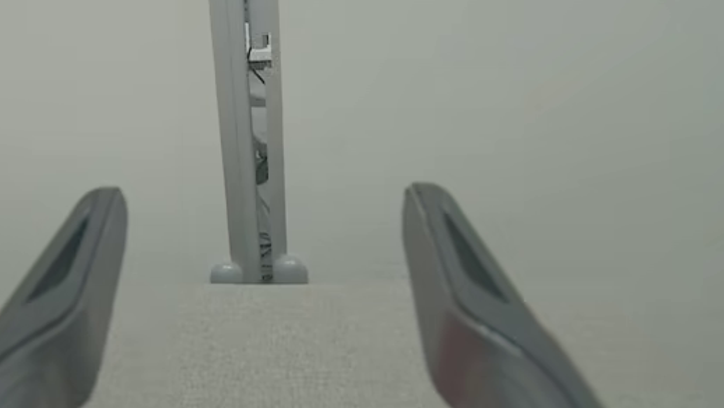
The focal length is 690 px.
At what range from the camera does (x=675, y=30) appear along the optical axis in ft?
2.324

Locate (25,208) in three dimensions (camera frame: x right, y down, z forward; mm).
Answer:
(-378, 7, 729)

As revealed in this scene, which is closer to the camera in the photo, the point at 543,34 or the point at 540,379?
the point at 540,379

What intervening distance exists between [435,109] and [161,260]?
0.345 m

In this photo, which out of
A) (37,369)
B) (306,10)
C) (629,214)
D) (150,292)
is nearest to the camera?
(37,369)

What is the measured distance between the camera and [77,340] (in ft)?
0.259

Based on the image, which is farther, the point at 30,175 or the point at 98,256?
the point at 30,175

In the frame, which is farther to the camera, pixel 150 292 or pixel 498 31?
pixel 498 31

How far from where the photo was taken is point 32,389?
71 millimetres

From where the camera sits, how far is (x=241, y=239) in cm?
76.4

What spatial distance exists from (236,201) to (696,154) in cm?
47.9

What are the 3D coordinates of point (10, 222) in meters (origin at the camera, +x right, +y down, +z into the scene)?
(-0.398, 0.023, 0.733)

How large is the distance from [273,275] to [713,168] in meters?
0.475

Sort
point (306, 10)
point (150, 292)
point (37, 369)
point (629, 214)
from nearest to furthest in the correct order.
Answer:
point (37, 369) < point (150, 292) < point (306, 10) < point (629, 214)

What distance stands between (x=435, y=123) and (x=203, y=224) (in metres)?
0.274

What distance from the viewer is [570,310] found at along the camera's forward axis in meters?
0.467

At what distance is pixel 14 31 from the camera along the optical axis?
66.4 centimetres

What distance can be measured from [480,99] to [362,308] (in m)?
0.339

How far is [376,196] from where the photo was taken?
0.761 m

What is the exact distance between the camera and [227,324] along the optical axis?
43.6cm

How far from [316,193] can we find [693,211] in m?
0.395

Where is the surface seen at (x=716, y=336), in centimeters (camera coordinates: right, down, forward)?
(20.4, 7.6, 44.1)

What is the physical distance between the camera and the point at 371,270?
79.0 centimetres
